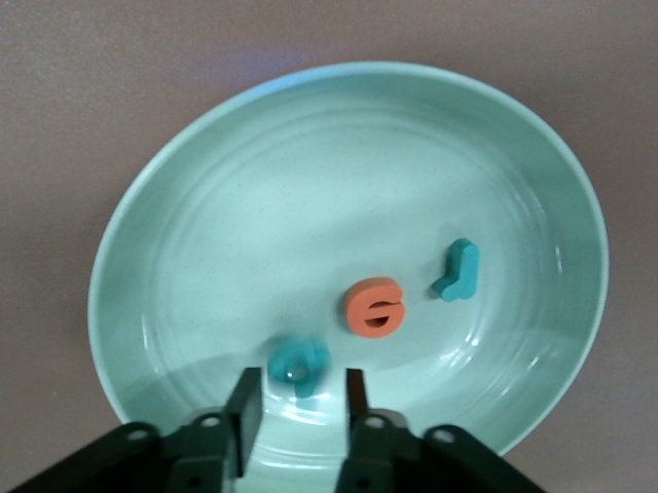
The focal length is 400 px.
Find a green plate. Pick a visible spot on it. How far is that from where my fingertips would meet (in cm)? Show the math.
Where the fingertips would meet: at (305, 392), depth ≈ 16.4 cm
Green plate: at (309, 154), depth ≈ 14.6 cm
Ahead = object depth − fingertip depth = 14.6 − 16.4 = -1.8 cm
Right of the fingertips ≈ 0.3 cm
Down from the fingertips ≈ -9.4 cm
Total distance = √(ahead² + right² + down²) = √((-1.8)² + 0.3² + (-9.4)²) = 9.6 cm
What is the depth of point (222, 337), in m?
0.170
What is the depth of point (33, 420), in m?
0.181
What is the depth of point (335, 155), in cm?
14.8
